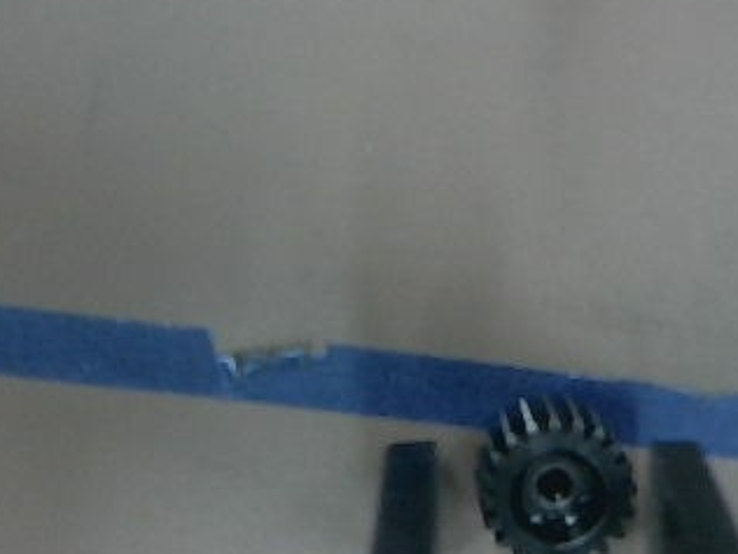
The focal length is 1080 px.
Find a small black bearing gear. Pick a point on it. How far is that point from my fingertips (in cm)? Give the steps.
Where the fingertips would meet: pixel (543, 507), depth: about 16.0 cm
Small black bearing gear: pixel (554, 475), depth: about 15.4 cm
Ahead = object depth - fingertip depth = 15.4 - 16.0 = -0.6 cm
Right of the fingertips: about 0.1 cm
Down from the fingertips: about -0.7 cm
Distance = sqrt(ahead^2 + right^2 + down^2) = sqrt((-0.6)^2 + 0.1^2 + (-0.7)^2) = 0.9 cm
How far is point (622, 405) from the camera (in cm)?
15.9
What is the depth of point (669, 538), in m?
0.141
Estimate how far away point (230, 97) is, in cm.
15.2
